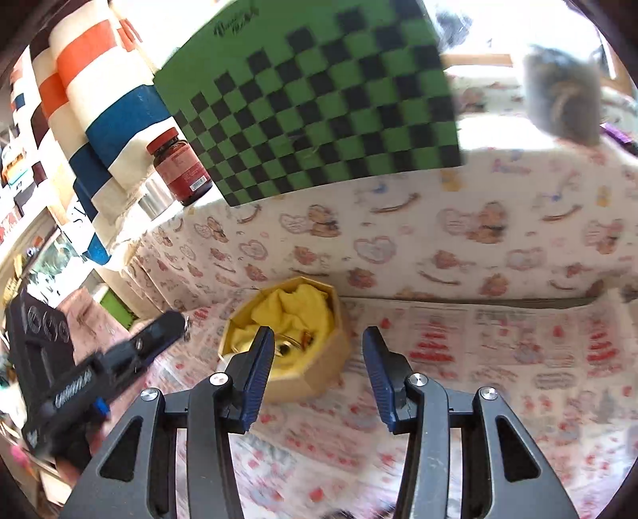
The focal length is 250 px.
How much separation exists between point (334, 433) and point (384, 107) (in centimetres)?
21.7

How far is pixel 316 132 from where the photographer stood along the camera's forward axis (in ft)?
0.392

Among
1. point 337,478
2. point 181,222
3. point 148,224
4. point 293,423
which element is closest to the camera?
point 337,478

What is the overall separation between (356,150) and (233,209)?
147mm

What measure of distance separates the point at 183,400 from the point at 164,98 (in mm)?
189

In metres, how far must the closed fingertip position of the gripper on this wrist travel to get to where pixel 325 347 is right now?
0.053

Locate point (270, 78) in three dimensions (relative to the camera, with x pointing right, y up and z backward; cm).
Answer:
(-2.6, 10.1, -9.9)

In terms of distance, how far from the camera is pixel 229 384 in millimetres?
76

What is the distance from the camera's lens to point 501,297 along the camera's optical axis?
18.4 cm

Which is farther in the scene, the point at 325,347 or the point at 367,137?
the point at 325,347

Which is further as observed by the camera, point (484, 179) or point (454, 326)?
point (454, 326)

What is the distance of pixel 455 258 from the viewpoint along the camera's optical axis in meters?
0.178

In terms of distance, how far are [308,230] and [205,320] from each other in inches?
9.95

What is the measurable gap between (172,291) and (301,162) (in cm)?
44.2

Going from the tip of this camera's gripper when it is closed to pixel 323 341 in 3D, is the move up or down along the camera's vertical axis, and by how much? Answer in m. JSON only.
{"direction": "down", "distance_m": 0.021}

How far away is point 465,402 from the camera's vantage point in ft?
0.217

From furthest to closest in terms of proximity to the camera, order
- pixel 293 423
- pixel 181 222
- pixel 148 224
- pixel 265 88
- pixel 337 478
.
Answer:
1. pixel 148 224
2. pixel 181 222
3. pixel 293 423
4. pixel 337 478
5. pixel 265 88

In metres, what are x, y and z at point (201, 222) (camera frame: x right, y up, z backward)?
(-0.138, 0.056, -0.261)

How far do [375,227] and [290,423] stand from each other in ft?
0.580

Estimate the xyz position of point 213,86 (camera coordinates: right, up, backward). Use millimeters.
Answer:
(-63, 111, -107)

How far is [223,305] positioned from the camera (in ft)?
1.122

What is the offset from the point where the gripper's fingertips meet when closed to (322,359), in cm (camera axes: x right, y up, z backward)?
(0.2, -3.2, -4.9)

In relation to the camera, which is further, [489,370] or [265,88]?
[489,370]

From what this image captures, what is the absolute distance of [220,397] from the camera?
0.234 feet

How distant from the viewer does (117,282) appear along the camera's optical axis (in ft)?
3.085

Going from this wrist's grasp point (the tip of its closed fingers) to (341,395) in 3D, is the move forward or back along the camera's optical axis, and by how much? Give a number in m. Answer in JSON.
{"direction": "forward", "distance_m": 0.055}

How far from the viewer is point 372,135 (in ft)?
0.364
